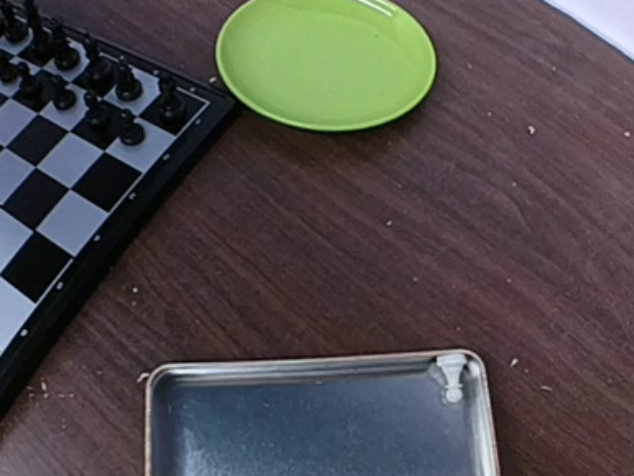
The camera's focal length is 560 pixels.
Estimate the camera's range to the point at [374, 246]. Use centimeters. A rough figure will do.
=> 32 cm
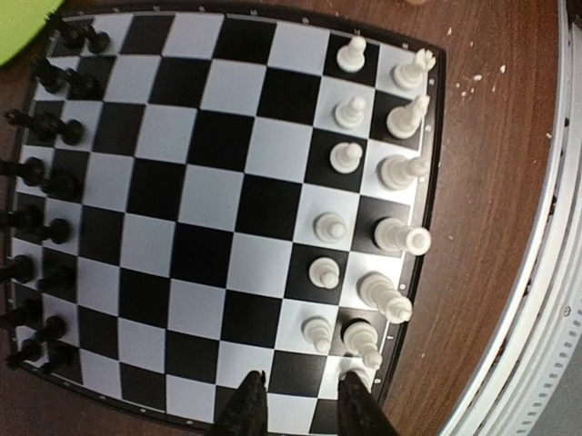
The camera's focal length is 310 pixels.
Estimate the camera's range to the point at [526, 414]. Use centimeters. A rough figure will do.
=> 20 cm
